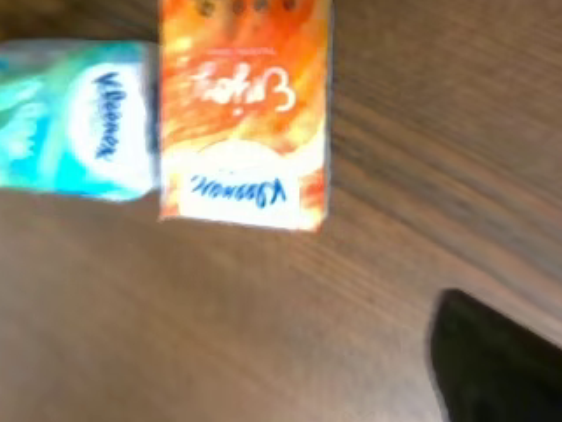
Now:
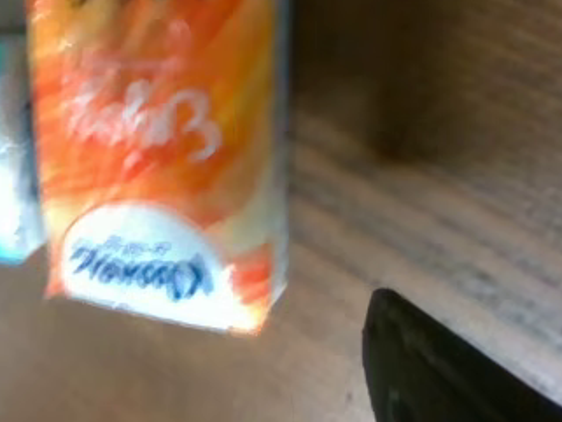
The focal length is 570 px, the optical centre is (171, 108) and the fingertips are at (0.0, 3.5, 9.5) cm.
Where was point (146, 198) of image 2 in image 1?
[244, 139]
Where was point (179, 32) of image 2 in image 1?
[272, 31]
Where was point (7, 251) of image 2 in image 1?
[130, 189]
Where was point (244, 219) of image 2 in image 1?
[309, 150]
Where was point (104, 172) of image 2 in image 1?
[216, 123]
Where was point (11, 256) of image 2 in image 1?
[132, 193]
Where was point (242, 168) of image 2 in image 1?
[309, 116]
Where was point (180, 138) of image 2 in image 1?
[270, 97]
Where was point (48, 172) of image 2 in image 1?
[172, 126]
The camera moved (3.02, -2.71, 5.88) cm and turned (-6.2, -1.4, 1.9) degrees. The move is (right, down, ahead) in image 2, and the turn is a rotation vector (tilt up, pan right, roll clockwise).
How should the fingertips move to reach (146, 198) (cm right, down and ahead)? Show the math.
Match in image 1: (244, 139)
Lens distortion: small
With the camera's turn undone = (244, 139) rotated by (6.2, 1.4, -1.9) degrees = (258, 75)
Disparity in y = 75 - 198 = -123 px
Pixels from centre = 75 - 108 = -33 px
Depth = (focal length * move down - pixels from centre * move ahead) / disparity = (570 * (-2.71) - (-33) * 5.88) / (-123) = (-1544.7 - (-194.04)) / (-123) = -1350.66 / (-123) = 11.0 cm
Right of the camera = (x - centre x) * depth / focal length = (146 - 171) * 11.0 / 570 = -0.5 cm
Down from the camera = (y - centre y) * depth / focal length = (198 - 108) * 11.0 / 570 = 1.7 cm
From the fingertips = (right, down, depth) - fingertips = (-0.5, 1.7, 11.0) - (0.0, 3.5, 9.5) = (-0.5, -1.8, 1.5) cm
Between the fingers? no
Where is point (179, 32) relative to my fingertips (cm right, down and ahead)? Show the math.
Match in image 1: (272, 31)
Lens distortion: small
With the camera's turn undone = (272, 31) rotated by (6.2, 1.4, -1.9) degrees = (285, -37)
Disparity in x = 285 - 179 = 106 px
Pixels from centre = 285 - 171 = 114 px
Depth = (focal length * move right - pixels from centre * move ahead) / disparity = (570 * 3.02 - 114 * 5.88) / 106 = (1721.4 - 670.32) / 106 = 1051.08 / 106 = 9.9 cm
Right of the camera = (x - centre x) * depth / focal length = (179 - 171) * 9.9 / 570 = 0.1 cm
Down from the camera = (y - centre y) * depth / focal length = (32 - 108) * 9.9 / 570 = -1.3 cm
From the fingertips = (right, down, depth) - fingertips = (0.1, -1.3, 9.9) - (0.0, 3.5, 9.5) = (0.1, -4.8, 0.4) cm
Between the fingers? no
